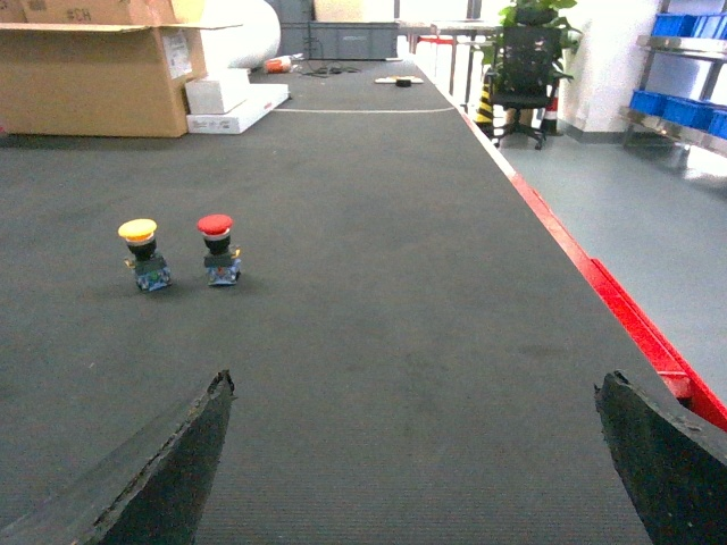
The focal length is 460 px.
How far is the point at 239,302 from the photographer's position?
511 mm

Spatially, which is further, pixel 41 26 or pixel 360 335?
pixel 41 26

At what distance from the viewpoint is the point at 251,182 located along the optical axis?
34.30 inches

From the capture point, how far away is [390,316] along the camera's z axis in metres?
0.492

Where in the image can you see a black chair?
(529, 68)

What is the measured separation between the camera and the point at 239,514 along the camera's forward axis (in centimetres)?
30.2

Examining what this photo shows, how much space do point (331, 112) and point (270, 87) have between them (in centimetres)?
26.4

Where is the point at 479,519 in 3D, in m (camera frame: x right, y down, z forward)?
(0.072, 0.158, 0.302)

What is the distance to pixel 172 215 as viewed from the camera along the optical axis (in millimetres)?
729

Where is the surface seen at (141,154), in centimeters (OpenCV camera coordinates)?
(-51.7, -28.7, 102.0)

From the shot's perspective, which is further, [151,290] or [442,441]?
[151,290]

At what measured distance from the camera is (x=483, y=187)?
862 millimetres

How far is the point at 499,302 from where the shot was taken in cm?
52.2

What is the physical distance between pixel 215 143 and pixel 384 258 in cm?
69.9

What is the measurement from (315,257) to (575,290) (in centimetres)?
32.9

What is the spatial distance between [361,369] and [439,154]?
734 millimetres

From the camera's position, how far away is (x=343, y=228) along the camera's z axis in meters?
0.693

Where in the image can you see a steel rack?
(669,45)

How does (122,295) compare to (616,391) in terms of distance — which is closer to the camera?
(616,391)
